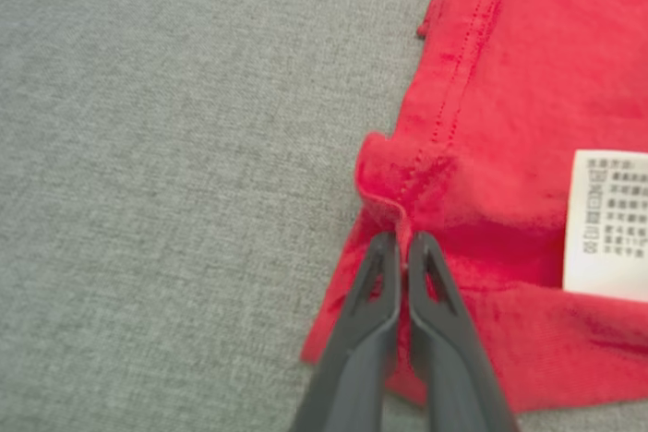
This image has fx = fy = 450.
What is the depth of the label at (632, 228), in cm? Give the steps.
Physical size ≈ 3.3 cm
Opposite edges: (623, 298), (643, 152)
Apparent size = √((643 − 623)² + (298 − 152)²) = 147 px
Depth = focal length × physical size ÷ apparent size = 450 × 3.3 ÷ 147 = 10.1 cm
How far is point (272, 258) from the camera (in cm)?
10.9
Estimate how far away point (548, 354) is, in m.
0.10
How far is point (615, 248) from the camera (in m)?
0.10
